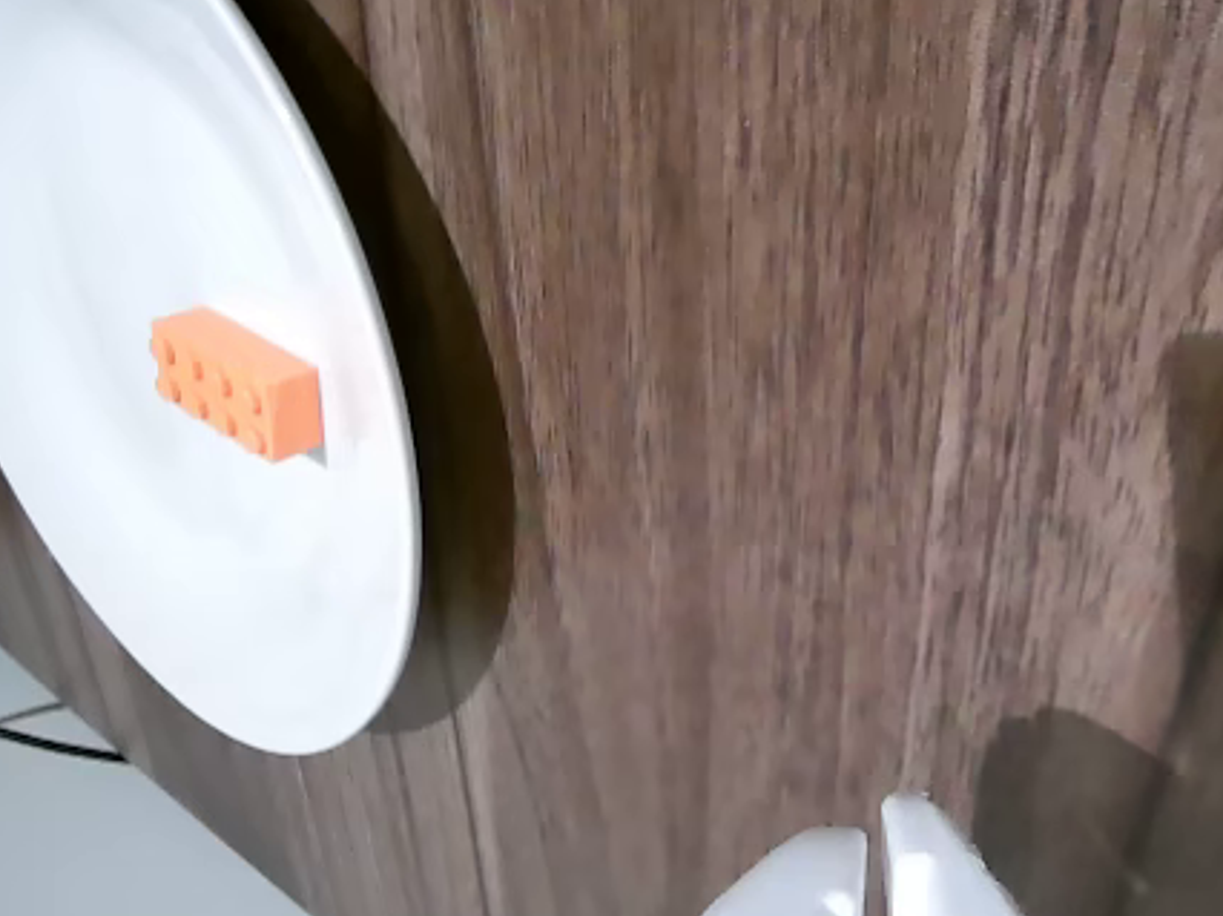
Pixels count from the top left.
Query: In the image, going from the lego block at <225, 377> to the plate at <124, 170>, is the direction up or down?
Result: up
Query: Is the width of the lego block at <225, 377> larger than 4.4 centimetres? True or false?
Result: False
